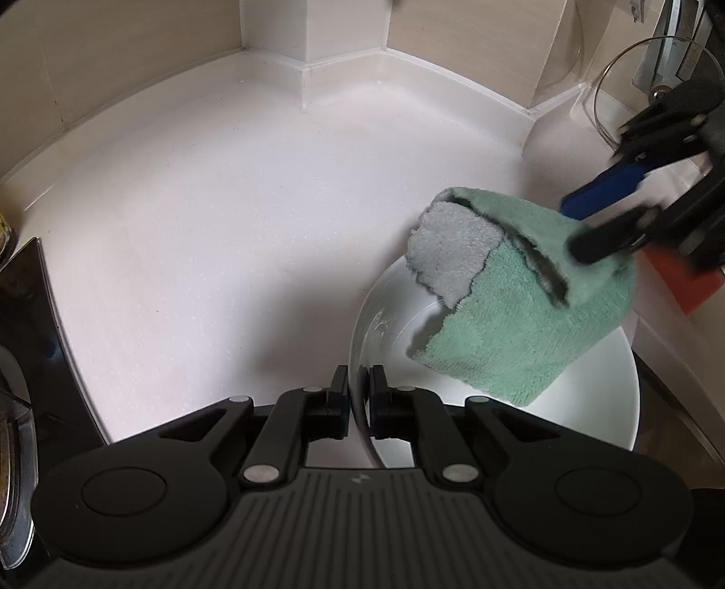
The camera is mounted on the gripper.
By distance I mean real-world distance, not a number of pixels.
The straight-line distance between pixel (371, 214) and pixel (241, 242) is 128 mm.
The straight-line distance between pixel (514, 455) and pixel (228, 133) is 465 mm.
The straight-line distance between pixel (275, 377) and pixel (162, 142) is 379 mm.
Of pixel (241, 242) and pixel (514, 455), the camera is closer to pixel (514, 455).
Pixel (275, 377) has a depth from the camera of 232 mm.
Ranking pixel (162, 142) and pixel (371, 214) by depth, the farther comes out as pixel (162, 142).
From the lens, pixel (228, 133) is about 389 mm away.
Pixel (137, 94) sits 326 mm from the camera.
